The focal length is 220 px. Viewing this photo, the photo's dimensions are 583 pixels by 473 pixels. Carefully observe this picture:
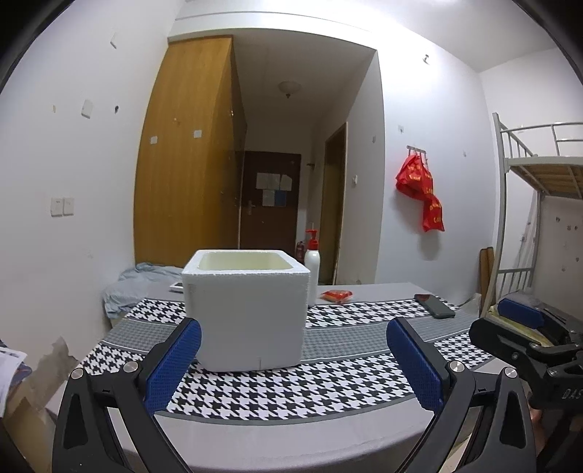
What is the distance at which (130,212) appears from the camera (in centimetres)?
131.4

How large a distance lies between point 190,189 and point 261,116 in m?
2.67

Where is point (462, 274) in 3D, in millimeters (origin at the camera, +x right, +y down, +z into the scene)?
(1678, 208, 1752)

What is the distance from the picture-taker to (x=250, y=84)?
7.093 feet

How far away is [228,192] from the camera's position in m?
2.47

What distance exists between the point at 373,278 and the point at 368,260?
17.2 centimetres

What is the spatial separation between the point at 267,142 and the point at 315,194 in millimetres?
1416

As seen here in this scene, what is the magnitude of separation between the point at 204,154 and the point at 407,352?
5.338ft

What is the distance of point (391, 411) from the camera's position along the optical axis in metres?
0.22

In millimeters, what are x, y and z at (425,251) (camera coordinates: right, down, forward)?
(1087, -13, 1628)

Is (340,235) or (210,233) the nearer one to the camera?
(210,233)

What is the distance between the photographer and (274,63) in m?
1.70

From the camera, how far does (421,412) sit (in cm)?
21.0

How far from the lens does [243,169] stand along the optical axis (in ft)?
12.47

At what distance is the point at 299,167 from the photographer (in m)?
3.92

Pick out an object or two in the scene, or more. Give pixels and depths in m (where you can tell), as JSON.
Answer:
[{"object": "white foam box", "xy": [248, 309], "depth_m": 0.281}, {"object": "bunk bed", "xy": [536, 204]}, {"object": "grey-blue cloth", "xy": [135, 287], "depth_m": 1.115}, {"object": "houndstooth table cloth", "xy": [292, 386], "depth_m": 0.285}]

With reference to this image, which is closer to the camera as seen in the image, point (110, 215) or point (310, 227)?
point (110, 215)

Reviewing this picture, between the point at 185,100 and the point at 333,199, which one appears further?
the point at 333,199
